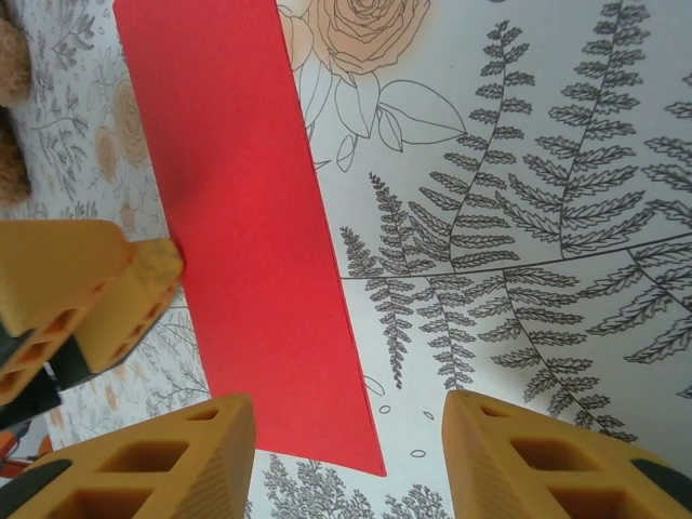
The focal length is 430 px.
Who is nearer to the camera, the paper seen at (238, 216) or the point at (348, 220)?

Pretty sure it's the point at (348, 220).

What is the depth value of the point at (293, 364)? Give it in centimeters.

It's roughly 15.7 cm from the lens.

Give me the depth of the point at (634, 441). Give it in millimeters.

That's 85 mm.

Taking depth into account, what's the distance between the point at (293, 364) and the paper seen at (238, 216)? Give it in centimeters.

Approximately 5.9 cm.

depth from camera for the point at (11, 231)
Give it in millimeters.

I'd say 118 mm.

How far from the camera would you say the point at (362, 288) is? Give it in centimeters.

It's roughly 12.5 cm from the lens.

